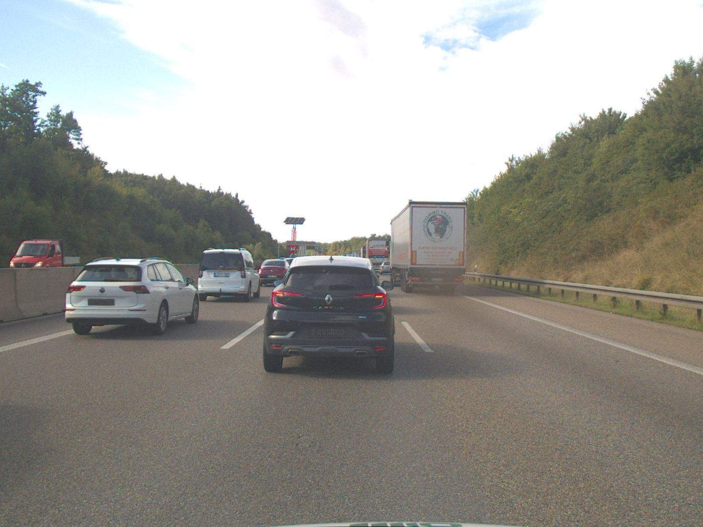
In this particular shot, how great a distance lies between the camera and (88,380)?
8.86 metres

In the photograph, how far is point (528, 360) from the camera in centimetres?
1110

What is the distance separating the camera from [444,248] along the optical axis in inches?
1228

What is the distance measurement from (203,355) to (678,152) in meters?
41.4

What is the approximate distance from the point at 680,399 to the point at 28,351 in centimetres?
972

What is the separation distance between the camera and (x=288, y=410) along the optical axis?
7.24m

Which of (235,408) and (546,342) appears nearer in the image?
(235,408)

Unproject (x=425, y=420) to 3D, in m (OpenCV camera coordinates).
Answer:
(0.72, 1.44, 6.82)

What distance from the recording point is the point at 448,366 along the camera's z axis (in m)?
10.3

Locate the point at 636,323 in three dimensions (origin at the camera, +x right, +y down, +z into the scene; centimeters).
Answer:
(722, 145, 1781)

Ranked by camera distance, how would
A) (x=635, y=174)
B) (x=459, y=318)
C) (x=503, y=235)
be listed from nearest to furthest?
(x=459, y=318) < (x=635, y=174) < (x=503, y=235)

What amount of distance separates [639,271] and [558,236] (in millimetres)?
17745

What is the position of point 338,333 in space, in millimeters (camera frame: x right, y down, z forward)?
(-172, 851, 9120)

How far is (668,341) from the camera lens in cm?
1386

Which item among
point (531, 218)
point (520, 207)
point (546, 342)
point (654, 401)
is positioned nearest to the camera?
point (654, 401)

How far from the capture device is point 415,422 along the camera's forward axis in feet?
22.3

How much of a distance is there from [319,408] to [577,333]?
31.0 feet

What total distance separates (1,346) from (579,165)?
62.8 meters

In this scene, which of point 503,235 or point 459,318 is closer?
point 459,318

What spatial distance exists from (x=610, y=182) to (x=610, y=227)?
15.1 metres

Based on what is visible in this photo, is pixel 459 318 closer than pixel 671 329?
No

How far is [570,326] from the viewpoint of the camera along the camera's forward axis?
1677cm

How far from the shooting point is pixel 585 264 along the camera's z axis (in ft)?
129
